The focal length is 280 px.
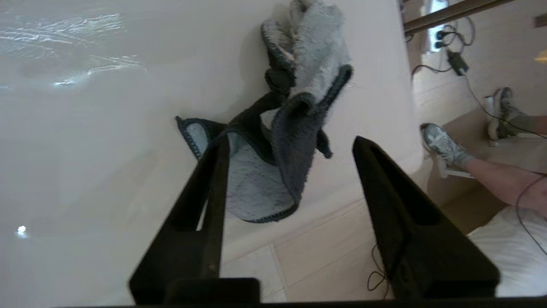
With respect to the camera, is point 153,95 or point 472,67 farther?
point 472,67

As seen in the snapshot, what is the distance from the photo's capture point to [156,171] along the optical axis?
0.20 meters

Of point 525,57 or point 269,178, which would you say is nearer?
point 269,178

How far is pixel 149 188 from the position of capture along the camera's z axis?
0.660 feet

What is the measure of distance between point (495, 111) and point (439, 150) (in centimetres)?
38.9

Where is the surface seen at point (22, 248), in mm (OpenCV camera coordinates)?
(-165, 61, 178)

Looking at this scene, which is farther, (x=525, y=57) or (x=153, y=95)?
(x=525, y=57)

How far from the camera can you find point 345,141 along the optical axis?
0.25m

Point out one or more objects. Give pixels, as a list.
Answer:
- towel (286, 128)

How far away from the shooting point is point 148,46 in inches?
7.45

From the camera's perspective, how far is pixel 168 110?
19.9cm

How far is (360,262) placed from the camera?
4.108 feet

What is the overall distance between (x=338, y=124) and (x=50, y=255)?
0.779 feet

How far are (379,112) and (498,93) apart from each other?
4.667ft

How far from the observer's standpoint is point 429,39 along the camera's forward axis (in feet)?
3.69

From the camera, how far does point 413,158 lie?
0.28 m

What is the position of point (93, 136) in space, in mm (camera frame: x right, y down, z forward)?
(-123, -12, 185)

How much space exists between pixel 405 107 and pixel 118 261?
28.0 cm
